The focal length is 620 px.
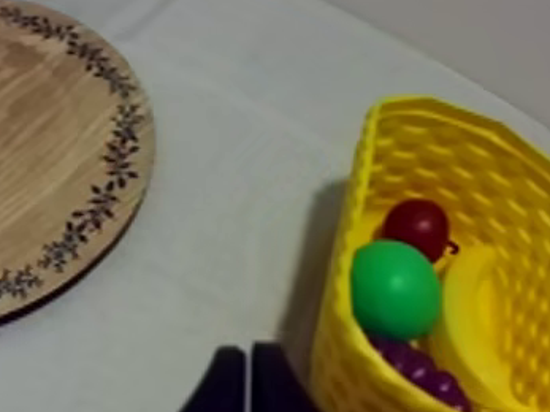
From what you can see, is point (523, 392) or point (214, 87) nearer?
point (523, 392)

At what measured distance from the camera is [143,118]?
0.41m

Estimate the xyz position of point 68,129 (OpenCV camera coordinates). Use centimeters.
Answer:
(-13.8, -5.2, 39.7)

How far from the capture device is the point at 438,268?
16.83 inches

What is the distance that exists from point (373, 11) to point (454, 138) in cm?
26.2

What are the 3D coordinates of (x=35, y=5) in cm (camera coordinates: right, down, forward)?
(-19.4, -16.5, 45.7)

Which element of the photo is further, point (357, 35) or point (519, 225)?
point (357, 35)

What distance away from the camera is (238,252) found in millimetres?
388

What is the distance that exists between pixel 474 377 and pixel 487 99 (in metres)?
0.33

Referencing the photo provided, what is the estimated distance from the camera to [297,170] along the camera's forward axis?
1.475 feet

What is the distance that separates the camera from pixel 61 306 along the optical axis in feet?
1.07

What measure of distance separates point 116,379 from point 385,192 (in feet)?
0.73

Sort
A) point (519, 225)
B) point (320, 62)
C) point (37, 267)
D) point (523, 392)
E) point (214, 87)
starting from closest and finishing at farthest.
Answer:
point (37, 267) < point (523, 392) < point (519, 225) < point (214, 87) < point (320, 62)

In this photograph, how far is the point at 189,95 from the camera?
1.515 ft

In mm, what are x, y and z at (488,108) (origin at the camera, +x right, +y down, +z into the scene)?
(214, -99, 588)

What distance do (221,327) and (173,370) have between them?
40 millimetres

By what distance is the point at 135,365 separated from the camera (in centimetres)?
32.0

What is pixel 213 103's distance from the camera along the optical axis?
46.6 centimetres

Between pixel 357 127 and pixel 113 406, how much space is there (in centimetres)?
30.1

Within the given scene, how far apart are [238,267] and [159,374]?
0.09 metres

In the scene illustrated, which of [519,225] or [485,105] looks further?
[485,105]

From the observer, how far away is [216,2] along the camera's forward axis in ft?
1.81

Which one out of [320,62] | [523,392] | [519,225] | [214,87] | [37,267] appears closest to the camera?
[37,267]
